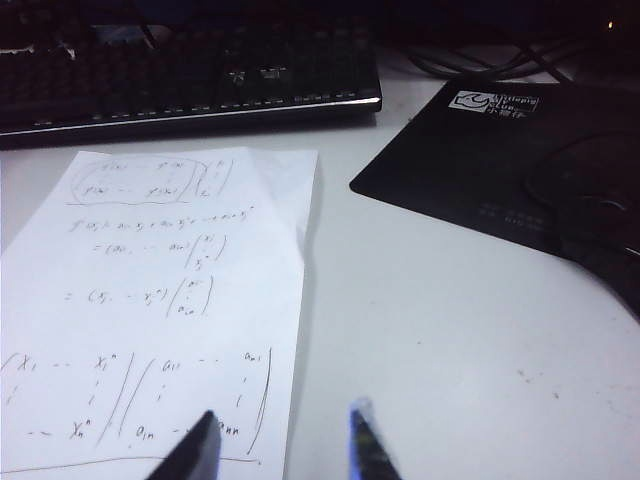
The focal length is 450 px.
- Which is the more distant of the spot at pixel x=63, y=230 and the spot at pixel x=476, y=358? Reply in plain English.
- Measured from the camera, the farther of the spot at pixel x=63, y=230 and the spot at pixel x=476, y=358 is the spot at pixel x=63, y=230.
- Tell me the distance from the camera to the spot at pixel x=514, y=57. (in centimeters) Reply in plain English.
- From where the picture was taken, the spot at pixel x=514, y=57 is about 48.0 cm away.
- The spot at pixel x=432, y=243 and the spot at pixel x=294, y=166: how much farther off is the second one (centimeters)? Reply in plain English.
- Measured from the camera, the spot at pixel x=294, y=166 sits behind the spot at pixel x=432, y=243 by 7.7 cm.
